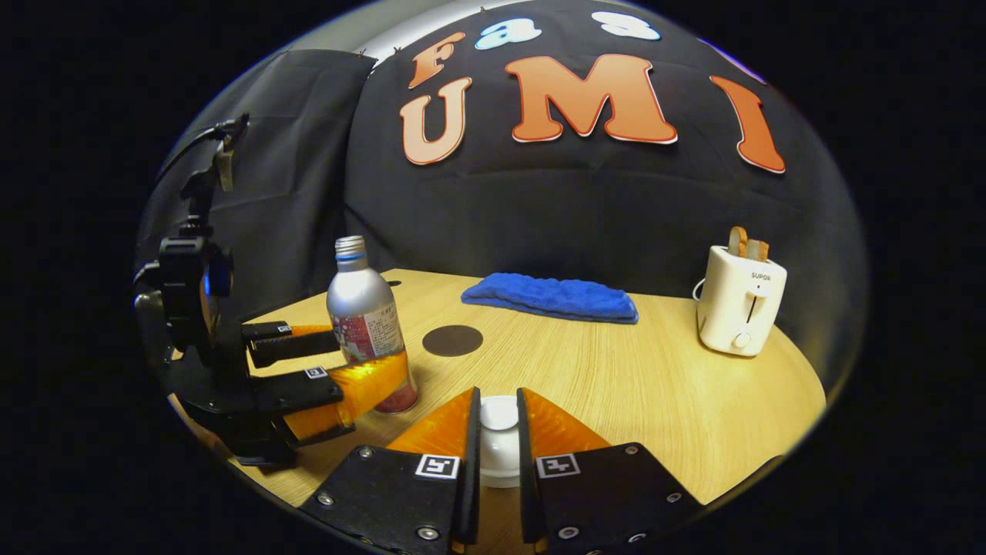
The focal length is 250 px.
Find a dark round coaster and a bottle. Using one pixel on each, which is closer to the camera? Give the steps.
Dark round coaster: pixel (452, 340), depth ≈ 38.7 cm
Bottle: pixel (366, 324), depth ≈ 17.8 cm
Depths: 17.8 < 38.7
Answer: bottle
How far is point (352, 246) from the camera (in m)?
0.179
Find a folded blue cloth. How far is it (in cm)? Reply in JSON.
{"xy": [551, 297], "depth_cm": 48.6}
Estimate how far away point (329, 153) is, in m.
0.717
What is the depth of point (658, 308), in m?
0.440
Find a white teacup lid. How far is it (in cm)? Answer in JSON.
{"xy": [499, 459], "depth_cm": 9.0}
